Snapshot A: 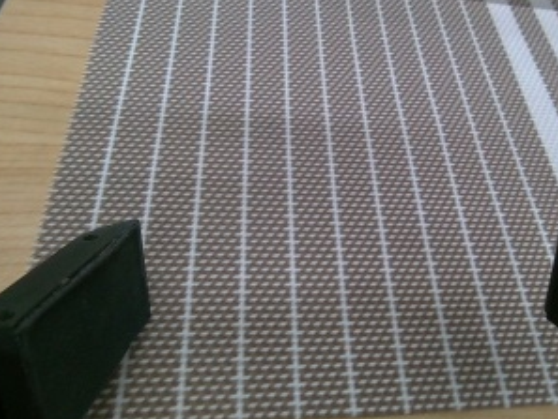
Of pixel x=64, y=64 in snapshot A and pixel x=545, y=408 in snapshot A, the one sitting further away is pixel x=64, y=64 in snapshot A.
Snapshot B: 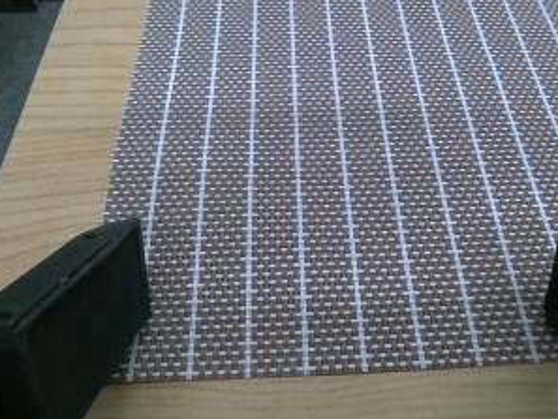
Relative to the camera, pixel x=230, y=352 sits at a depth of 92 mm.
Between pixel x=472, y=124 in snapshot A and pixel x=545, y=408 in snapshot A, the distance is 88 mm.
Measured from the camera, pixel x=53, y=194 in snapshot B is 117 mm away.
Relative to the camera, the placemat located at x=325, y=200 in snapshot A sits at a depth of 117 mm.
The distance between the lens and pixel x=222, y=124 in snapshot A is 127 mm.
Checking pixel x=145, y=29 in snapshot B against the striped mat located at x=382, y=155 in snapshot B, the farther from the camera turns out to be pixel x=145, y=29 in snapshot B.
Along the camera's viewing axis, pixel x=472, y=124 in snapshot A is 136 mm out.
